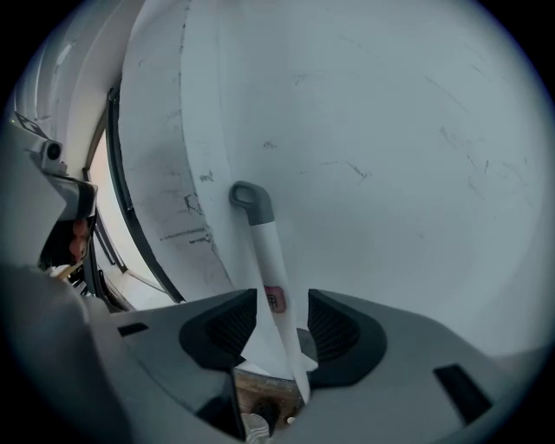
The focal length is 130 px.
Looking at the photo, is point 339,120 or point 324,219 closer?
point 339,120

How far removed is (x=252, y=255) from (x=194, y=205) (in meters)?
0.07

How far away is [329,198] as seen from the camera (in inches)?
4.17

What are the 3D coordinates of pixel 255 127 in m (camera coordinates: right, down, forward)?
(-0.020, -0.080, 0.092)

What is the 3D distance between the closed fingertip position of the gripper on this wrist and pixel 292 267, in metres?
0.04

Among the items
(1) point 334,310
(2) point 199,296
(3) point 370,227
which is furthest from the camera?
(2) point 199,296

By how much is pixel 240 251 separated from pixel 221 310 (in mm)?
62

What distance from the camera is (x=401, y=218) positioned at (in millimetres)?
98

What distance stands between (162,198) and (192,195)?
0.04 meters

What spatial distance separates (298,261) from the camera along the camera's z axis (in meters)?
0.14

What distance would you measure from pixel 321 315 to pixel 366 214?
90 mm

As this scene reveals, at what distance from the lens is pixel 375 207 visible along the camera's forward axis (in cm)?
10.0

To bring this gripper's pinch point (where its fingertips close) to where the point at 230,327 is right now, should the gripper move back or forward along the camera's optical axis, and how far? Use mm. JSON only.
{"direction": "back", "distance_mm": 43}

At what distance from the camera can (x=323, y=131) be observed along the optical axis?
8.6cm

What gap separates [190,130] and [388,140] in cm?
14.7

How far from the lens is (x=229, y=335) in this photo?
62 millimetres

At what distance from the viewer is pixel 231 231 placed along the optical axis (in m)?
0.11

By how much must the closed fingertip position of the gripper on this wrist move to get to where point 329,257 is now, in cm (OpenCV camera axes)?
(6.0, -1.8, 2.3)

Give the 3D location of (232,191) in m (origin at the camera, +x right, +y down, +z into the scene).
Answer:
(-0.039, -0.028, 0.105)

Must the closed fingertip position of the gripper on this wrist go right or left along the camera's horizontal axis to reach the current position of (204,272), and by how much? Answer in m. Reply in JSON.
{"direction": "left", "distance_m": 0.066}

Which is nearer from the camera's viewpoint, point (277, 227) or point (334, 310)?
point (334, 310)

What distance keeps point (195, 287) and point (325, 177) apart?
0.18 m

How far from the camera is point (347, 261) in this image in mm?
127

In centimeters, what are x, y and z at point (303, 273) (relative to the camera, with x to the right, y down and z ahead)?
(2.7, 5.7, 14.4)

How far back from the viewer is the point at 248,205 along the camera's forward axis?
10.6 centimetres

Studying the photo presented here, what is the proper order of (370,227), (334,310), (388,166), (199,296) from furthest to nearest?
(199,296) → (370,227) → (388,166) → (334,310)

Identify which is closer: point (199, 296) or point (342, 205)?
point (342, 205)
